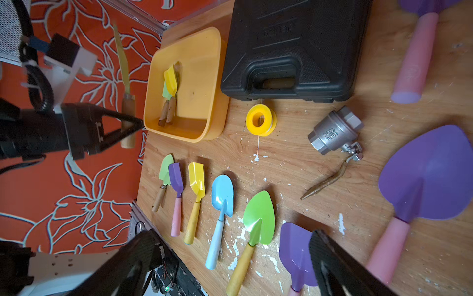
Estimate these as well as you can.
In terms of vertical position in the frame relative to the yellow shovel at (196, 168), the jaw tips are further down.
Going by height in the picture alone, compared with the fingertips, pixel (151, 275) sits lower.
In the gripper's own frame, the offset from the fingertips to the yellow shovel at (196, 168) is 10 cm left, 17 cm down and 32 cm forward.
